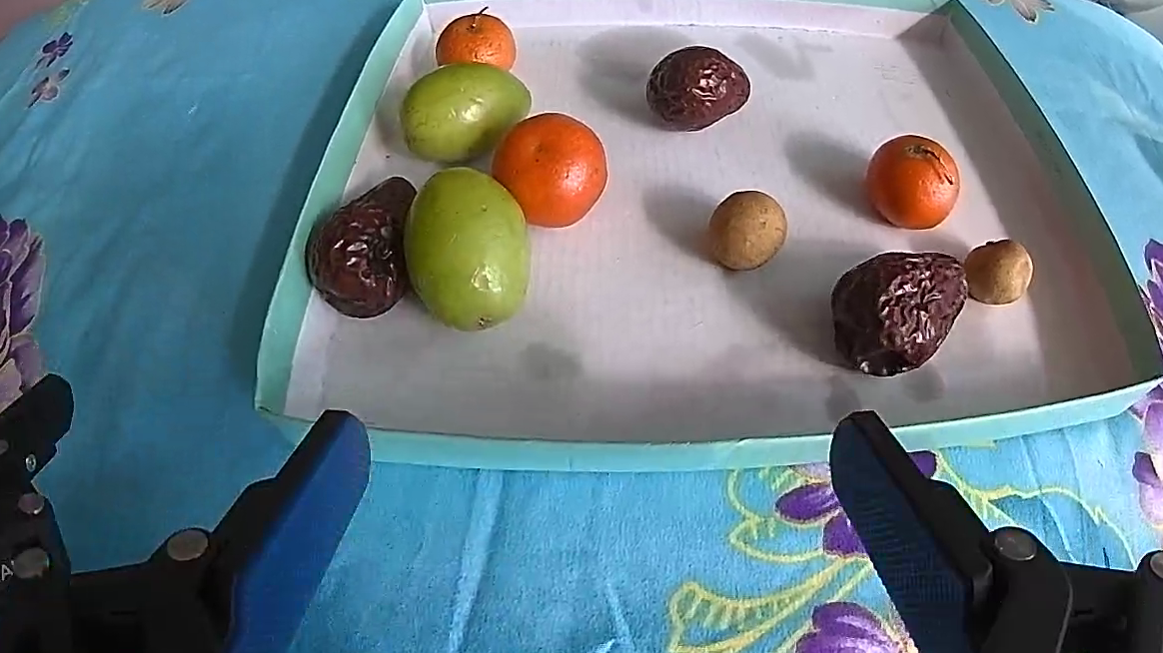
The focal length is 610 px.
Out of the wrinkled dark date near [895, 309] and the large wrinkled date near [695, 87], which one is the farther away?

large wrinkled date

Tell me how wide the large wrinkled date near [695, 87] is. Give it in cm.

3.7

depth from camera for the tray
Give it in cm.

18.0

